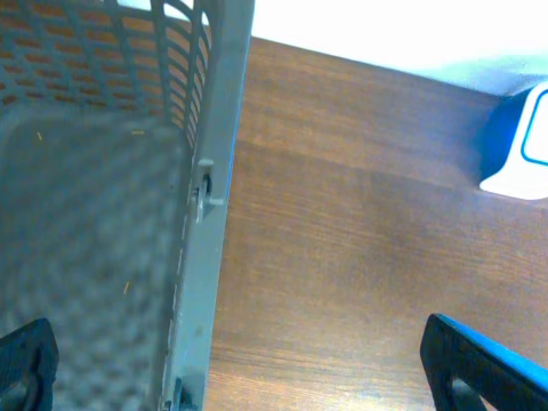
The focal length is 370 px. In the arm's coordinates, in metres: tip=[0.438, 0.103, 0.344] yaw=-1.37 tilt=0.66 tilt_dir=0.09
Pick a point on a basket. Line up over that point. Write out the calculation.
Basket: pixel (59, 102)
Going straight down, the gripper lands at: (215, 293)
Error right in the picture ≈ -0.188 m
Error up in the picture ≈ 0.220 m
Picture right, in the arm's axes = (cos(yaw), sin(yaw)) = (cos(-1.37), sin(-1.37)) = (0.199, -0.980)
Picture up, in the arm's axes = (-sin(yaw), cos(yaw)) = (0.980, 0.199)
Move = error right × picture right + error up × picture up = -0.188 × (0.199, -0.980) + 0.220 × (0.980, 0.199) = (0.178, 0.228) m
Target = tip + move = (0.438, 0.103) + (0.178, 0.228) = (0.616, 0.331) m
Distance to move = √(0.178² + 0.228²) = 0.289 m
Lined up before moving (within 0.02 m)? 0.289 ≥ 0.02, so no
